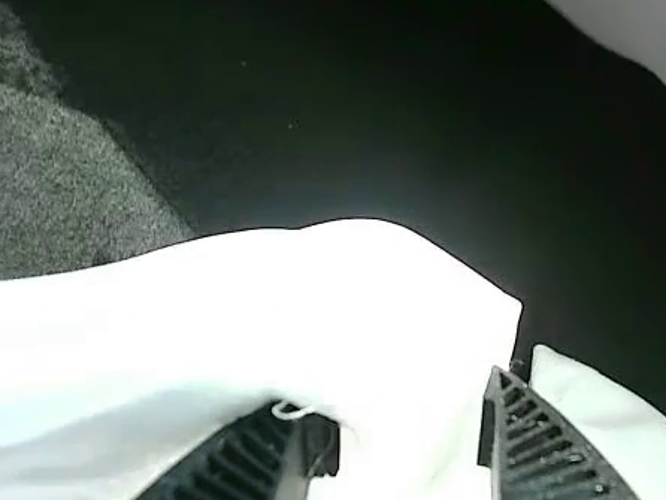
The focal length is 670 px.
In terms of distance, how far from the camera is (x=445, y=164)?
0.280 metres

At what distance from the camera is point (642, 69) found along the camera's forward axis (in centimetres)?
31.4

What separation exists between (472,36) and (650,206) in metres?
0.113

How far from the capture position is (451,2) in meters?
0.325

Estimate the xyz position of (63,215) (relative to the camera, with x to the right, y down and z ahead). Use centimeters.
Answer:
(-9.8, -1.2, 25.7)

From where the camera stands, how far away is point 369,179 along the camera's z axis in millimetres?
274

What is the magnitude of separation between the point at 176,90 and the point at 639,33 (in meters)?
0.197

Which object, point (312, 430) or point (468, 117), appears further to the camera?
point (468, 117)

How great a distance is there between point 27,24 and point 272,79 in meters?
0.104

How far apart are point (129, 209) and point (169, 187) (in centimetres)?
1.7

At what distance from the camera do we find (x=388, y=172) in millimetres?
276

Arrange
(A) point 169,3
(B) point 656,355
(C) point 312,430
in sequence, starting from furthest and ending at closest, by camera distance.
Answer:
(A) point 169,3
(B) point 656,355
(C) point 312,430

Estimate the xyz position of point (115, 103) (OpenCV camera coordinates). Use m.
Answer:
(-0.087, -0.058, 0.283)

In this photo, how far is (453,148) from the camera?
285 mm

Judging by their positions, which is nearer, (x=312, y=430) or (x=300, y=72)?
(x=312, y=430)

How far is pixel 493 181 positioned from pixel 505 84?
0.054 metres

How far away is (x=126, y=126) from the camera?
0.914ft

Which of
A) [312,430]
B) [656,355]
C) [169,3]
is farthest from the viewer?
[169,3]

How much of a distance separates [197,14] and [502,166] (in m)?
0.150

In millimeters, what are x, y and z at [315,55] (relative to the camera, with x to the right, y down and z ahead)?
(-7, -86, 305)

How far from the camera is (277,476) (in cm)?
10.1

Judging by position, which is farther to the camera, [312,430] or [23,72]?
[23,72]

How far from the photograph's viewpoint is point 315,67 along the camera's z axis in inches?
11.86
